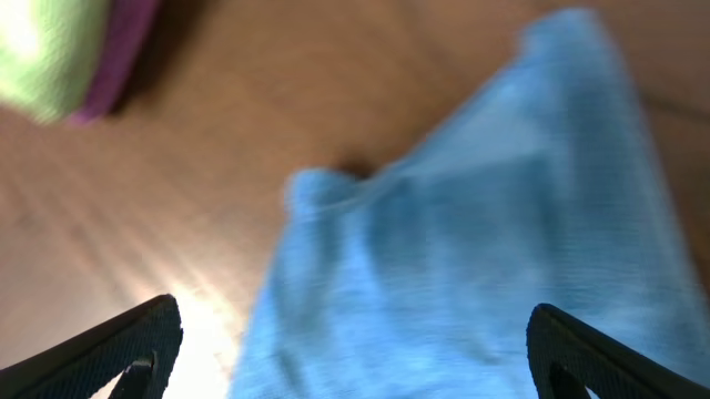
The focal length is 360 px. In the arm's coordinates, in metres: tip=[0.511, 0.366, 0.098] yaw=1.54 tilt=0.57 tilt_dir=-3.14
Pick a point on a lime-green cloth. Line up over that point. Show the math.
Lime-green cloth: pixel (52, 29)
Where the gripper would land: (356, 287)
Error right in the image ≈ -0.134 m
Error up in the image ≈ 0.117 m
Image right, in the arm's axes = (cos(yaw), sin(yaw)) = (cos(1.54), sin(1.54)) = (0.031, 1.000)
Image up, in the arm's axes = (-sin(yaw), cos(yaw)) = (-1.000, 0.031)
Move = error right × image right + error up × image up = -0.134 × (0.031, 1.000) + 0.117 × (-1.000, 0.031) = (-0.121, -0.130) m
New position = tip + move = (0.511, 0.366) + (-0.121, -0.130) = (0.390, 0.236) m
Distance to move = √((-0.121)² + (-0.130)²) = 0.178 m
Already lined up (within 0.02 m)? 0.178 ≥ 0.02, so no
